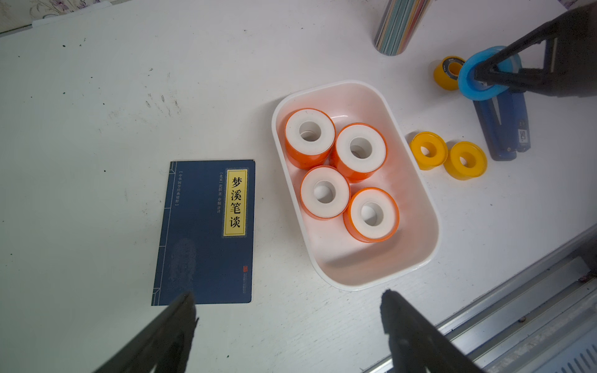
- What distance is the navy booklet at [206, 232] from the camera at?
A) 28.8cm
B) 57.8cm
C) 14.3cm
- A
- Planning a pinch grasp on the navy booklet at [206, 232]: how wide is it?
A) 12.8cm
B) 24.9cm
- A
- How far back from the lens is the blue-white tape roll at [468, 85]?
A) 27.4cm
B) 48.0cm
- A
